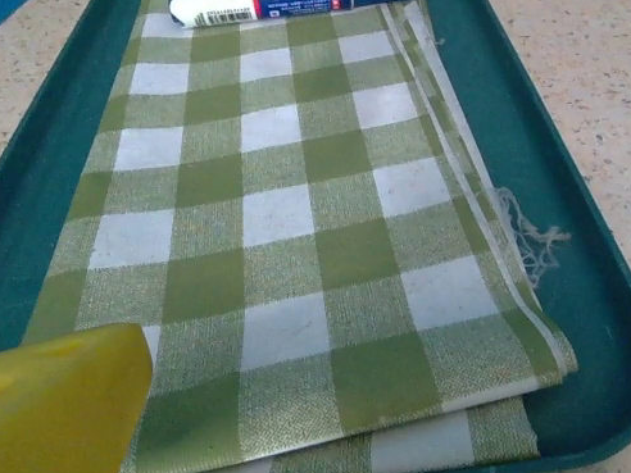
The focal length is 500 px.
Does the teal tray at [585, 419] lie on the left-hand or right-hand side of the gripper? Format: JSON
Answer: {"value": "right"}
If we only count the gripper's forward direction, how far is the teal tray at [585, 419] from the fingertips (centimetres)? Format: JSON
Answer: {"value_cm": 2.1}
